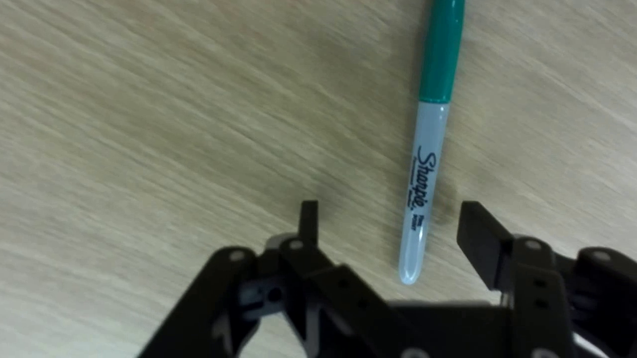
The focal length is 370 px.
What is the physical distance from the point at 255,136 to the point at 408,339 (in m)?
0.109

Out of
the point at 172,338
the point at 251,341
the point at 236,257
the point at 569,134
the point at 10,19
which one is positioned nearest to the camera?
the point at 172,338

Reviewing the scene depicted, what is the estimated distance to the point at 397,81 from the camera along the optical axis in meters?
0.152

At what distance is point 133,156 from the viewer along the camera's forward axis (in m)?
0.158

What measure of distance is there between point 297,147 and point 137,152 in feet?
0.228

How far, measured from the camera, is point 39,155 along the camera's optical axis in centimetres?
15.7

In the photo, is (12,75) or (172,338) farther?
(12,75)

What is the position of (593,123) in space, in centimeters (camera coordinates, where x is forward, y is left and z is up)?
(16.1, -11.9, 2.5)

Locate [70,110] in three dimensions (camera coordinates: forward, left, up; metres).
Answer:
(0.151, 0.104, 0.029)

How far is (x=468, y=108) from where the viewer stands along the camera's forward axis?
0.157m

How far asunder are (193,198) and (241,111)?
4.6 cm

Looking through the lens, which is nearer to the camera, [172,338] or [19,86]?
[172,338]

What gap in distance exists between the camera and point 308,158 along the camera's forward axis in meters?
0.162

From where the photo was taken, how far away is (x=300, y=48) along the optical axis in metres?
0.147

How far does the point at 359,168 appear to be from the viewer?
164 mm

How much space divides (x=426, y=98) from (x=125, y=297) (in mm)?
170

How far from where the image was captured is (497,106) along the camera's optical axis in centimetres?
15.7

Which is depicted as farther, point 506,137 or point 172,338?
point 506,137

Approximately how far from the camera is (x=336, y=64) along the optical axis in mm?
149

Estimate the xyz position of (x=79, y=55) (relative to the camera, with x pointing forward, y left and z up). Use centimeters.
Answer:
(14.5, 9.6, 5.0)

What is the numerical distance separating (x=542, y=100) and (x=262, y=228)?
0.447 feet

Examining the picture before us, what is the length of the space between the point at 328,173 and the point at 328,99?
3.3 cm

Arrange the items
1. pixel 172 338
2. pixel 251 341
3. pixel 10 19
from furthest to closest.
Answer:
pixel 251 341
pixel 10 19
pixel 172 338
